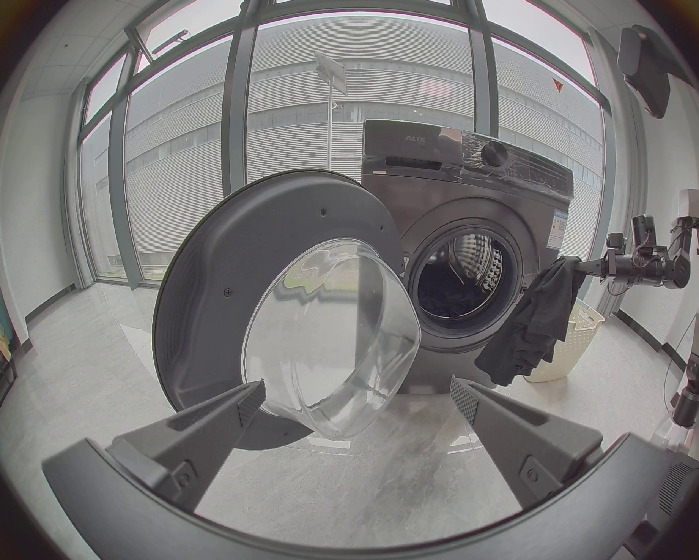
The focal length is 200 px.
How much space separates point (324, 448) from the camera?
0.477 meters

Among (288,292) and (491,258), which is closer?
(288,292)

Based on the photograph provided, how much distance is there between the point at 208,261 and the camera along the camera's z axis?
138 mm

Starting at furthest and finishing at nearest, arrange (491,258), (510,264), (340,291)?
(491,258) > (510,264) > (340,291)

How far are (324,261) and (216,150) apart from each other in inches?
52.71

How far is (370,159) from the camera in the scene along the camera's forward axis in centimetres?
37.3

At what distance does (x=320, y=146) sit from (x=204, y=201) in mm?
849

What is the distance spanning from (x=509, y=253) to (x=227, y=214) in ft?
1.910

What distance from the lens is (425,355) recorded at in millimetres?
566

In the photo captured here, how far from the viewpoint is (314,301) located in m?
0.243

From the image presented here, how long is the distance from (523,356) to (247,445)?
545mm

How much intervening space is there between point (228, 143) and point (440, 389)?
1603 millimetres

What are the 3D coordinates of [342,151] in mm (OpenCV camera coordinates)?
(-47, -761, 1046)

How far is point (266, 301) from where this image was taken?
0.628 feet

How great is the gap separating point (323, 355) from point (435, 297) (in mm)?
499

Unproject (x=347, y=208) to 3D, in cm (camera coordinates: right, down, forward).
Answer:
(-0.3, -8.8, 23.7)

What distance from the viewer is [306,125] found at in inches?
39.31

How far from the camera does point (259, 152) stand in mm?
1061

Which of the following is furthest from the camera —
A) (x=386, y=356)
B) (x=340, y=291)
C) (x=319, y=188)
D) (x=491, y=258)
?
(x=491, y=258)

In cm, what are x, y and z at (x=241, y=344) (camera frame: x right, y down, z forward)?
(-10.9, 6.4, 17.8)

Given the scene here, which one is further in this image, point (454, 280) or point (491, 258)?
point (454, 280)

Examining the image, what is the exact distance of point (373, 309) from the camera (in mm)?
333

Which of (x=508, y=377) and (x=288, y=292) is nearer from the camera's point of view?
(x=288, y=292)
